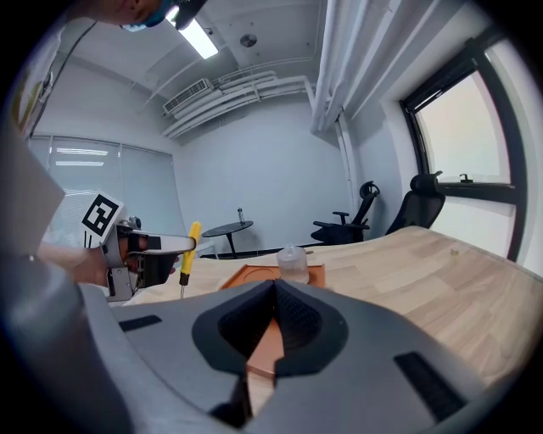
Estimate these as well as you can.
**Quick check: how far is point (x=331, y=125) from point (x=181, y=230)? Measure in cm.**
327.1 centimeters

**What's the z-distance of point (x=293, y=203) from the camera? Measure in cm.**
205.3 centimeters

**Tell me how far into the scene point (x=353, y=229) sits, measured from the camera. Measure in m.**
1.213 meters

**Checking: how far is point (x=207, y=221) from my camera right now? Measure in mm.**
2323 millimeters

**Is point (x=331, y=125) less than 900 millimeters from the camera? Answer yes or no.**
no

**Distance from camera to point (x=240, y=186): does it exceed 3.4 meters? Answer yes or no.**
no

